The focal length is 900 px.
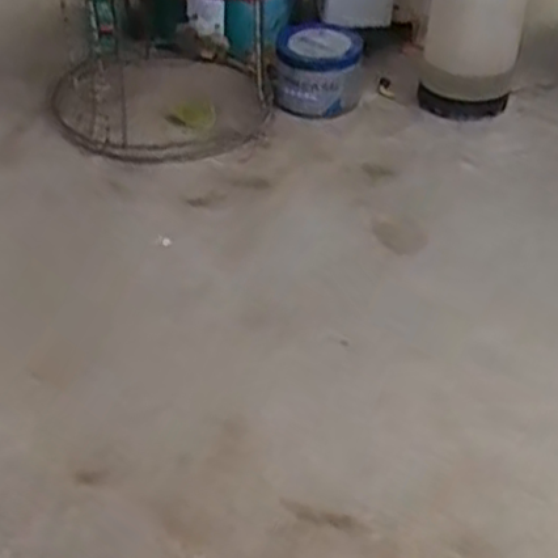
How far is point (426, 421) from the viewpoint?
2.855 feet

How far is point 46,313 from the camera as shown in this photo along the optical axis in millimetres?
976

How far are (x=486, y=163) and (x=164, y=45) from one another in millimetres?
548

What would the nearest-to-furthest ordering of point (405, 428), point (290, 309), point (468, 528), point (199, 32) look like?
point (468, 528) → point (405, 428) → point (290, 309) → point (199, 32)

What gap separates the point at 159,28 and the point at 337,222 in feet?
1.670

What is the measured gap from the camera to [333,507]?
0.781m

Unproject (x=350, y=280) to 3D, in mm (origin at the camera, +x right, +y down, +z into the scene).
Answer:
(81, 2, 1030)

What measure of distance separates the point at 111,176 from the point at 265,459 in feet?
1.665

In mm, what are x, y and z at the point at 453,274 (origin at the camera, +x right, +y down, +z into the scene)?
(200, -5, 1038)

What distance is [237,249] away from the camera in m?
1.076

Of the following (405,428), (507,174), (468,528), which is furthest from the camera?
(507,174)

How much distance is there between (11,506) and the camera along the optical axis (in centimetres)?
78.5

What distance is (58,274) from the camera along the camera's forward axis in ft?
3.389

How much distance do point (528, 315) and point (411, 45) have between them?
0.649 meters

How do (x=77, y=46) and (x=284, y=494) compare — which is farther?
(x=77, y=46)

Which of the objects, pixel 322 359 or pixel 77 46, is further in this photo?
pixel 77 46

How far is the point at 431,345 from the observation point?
0.954 meters

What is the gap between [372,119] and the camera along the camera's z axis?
4.177ft

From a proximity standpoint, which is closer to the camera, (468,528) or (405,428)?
(468,528)

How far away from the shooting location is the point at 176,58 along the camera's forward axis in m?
1.415

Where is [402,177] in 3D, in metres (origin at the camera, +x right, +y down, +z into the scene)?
(0.159, -0.130, 1.165)

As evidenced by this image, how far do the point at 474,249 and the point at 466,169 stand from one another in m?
0.148

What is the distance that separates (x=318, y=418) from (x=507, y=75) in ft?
2.177
